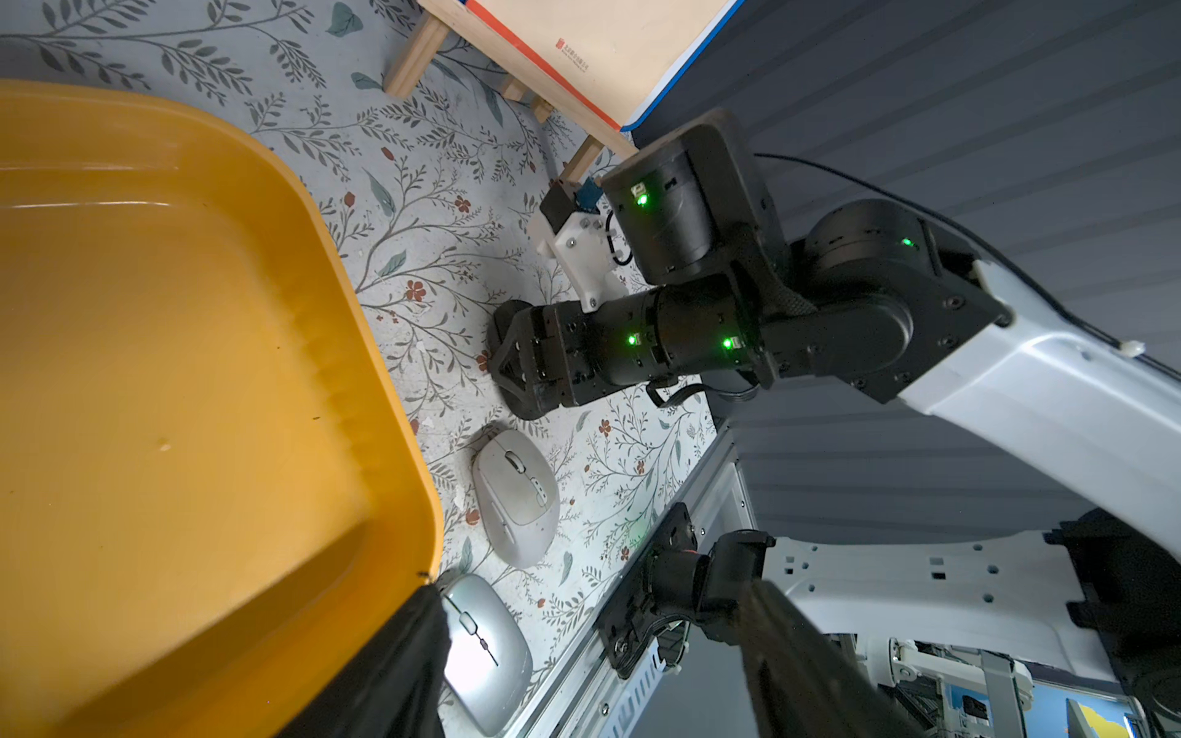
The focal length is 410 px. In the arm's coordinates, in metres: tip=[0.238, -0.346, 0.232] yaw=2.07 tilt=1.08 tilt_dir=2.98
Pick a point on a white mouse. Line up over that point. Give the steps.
White mouse: at (510, 470)
Spot straight below the gripper: (301, 546)
Error right in the image ≈ 0.122 m
Error up in the image ≈ 0.044 m
Image right, in the arm's axes = (cos(yaw), sin(yaw)) = (cos(2.07), sin(2.07)) = (-0.479, 0.878)
Image up, in the arm's axes = (-sin(yaw), cos(yaw)) = (-0.878, -0.479)
Move = error right * image right + error up * image up = 0.122 * (-0.479, 0.878) + 0.044 * (-0.878, -0.479) = (-0.097, 0.086) m
Goal = tip + move = (0.238, -0.346) + (-0.097, 0.086) = (0.141, -0.260) m
Length of the move = sqrt((-0.097)^2 + 0.086^2) = 0.130 m
Lined up already (within 0.02 m)? 0.130 >= 0.02, so no
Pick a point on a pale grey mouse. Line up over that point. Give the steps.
Pale grey mouse: at (489, 659)
Spot straight below the gripper: (301, 546)
Error right in the image ≈ 0.120 m
Error up in the image ≈ -0.074 m
Image right, in the arm's axes = (cos(yaw), sin(yaw)) = (cos(2.07), sin(2.07)) = (-0.479, 0.878)
Image up, in the arm's axes = (-sin(yaw), cos(yaw)) = (-0.878, -0.479)
Move = error right * image right + error up * image up = 0.120 * (-0.479, 0.878) + (-0.074) * (-0.878, -0.479) = (0.007, 0.141) m
Goal = tip + move = (0.238, -0.346) + (0.007, 0.141) = (0.245, -0.205) m
Length of the move = sqrt(0.007^2 + 0.141^2) = 0.141 m
Lined up already (within 0.02 m)? 0.141 >= 0.02, so no
